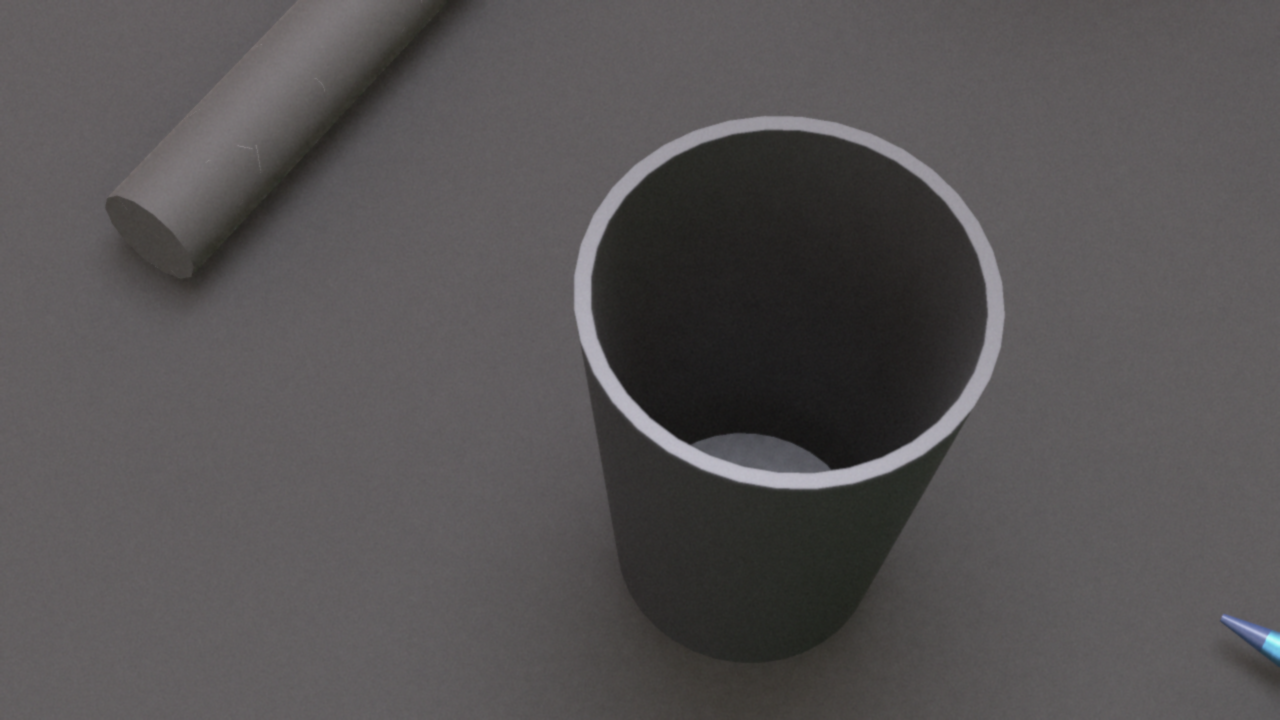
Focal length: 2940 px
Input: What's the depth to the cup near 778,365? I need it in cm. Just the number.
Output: 61.5
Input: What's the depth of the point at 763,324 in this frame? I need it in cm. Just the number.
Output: 60.4
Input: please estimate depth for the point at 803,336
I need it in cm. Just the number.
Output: 60.5
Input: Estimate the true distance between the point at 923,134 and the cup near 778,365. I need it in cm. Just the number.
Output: 9.3
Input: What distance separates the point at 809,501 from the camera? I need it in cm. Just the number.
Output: 52.3
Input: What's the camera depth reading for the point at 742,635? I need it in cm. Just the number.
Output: 59.7
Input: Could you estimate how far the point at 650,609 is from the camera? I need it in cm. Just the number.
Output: 61.0
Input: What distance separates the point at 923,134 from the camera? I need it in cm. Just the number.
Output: 68.1
